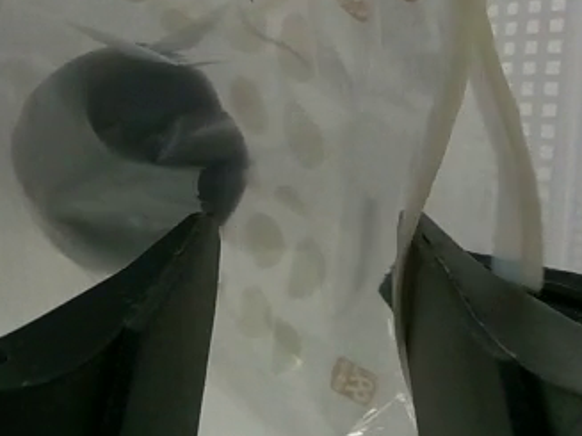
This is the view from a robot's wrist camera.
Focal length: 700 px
(1) Seen from the camera, which is farther off, the spot at column 13, row 372 or the spot at column 198, row 303?
Solution: spot at column 198, row 303
(2) What's the camera's distance to the spot at column 11, row 13, in centimetres? Number only.
Solution: 23.0
(3) how far past the spot at column 109, row 161 is the spot at column 125, row 45, depth-wise
(Unit: centimetres) Number only.
Solution: 3.5
(4) Let me know the depth of the spot at column 27, row 219. (Unit: centimetres) Number only.
Solution: 24.8
(5) What's the depth to the spot at column 79, row 41, in centimetres? Number only.
Solution: 24.9
(6) Any idea how far the spot at column 79, row 41 is from the spot at column 13, row 372, in centimetres? Number only.
Solution: 20.3
